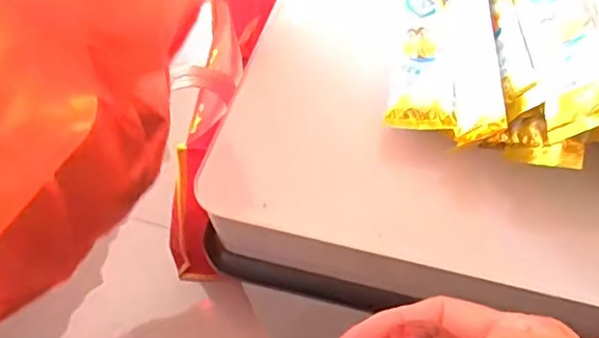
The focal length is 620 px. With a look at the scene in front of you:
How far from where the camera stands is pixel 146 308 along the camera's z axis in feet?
3.943

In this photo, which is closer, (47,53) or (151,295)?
(47,53)

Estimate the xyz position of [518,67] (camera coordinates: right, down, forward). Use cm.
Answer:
(12.4, -5.8, 33.6)

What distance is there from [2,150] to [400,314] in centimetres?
27.0

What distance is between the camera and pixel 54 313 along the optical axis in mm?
1170

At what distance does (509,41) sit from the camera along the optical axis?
0.346 meters

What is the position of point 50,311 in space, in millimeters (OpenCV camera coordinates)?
(-424, 248, 1169)

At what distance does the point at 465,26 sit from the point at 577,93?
3.70 inches

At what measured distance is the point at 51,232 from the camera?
1.293 feet

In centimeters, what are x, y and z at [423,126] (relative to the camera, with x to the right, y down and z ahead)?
(7.3, -2.5, 35.8)

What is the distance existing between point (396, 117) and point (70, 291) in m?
0.971

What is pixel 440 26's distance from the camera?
1.268 ft

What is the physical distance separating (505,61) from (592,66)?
0.050 metres

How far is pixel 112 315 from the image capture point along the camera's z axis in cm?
119.1

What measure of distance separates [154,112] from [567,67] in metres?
0.276

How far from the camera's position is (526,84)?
33.0 centimetres

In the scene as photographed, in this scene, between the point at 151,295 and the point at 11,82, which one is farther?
the point at 151,295

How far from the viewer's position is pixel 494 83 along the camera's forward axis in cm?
33.9

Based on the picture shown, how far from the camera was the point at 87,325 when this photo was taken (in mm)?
1181
